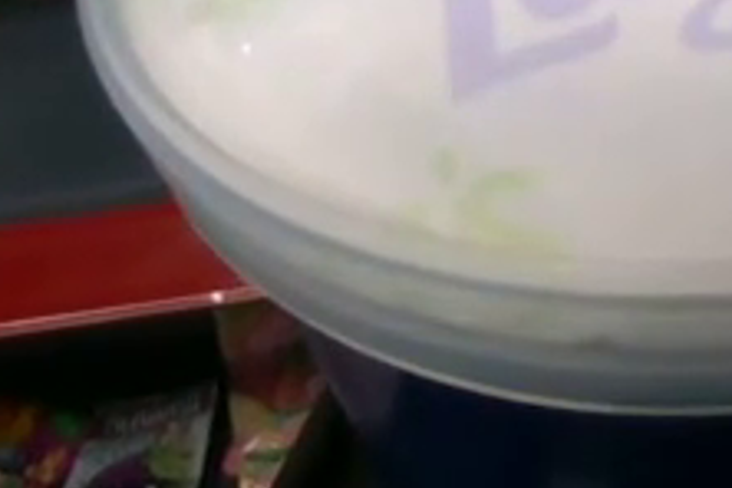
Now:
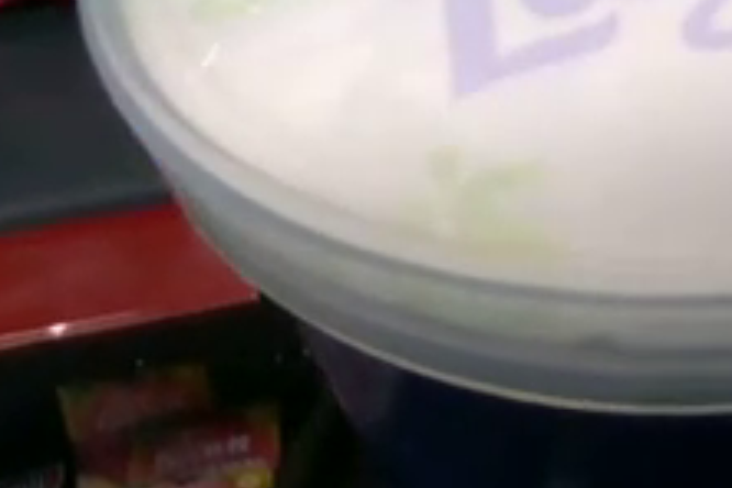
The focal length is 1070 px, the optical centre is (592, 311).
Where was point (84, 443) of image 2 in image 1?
[236, 363]
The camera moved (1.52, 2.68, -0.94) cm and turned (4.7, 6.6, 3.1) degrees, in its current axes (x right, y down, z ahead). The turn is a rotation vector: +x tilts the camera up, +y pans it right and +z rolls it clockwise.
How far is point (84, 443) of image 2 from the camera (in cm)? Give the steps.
Same point in image 1: (236, 363)
Lens distortion: small
Corrected for the turn = (236, 363) rotated by (-4.7, -6.6, -3.1) degrees = (95, 480)
Disparity in y = 480 − 443 = 37 px
Pixels from centre = 480 − 311 = 169 px
Depth = (focal length × move down − pixels from centre × move ahead) ÷ disparity = (1070 × 2.68 − 169 × (-0.94)) ÷ 37 = (2867.6 − (-158.86)) ÷ 37 = 3026.46 ÷ 37 = 81.8 cm
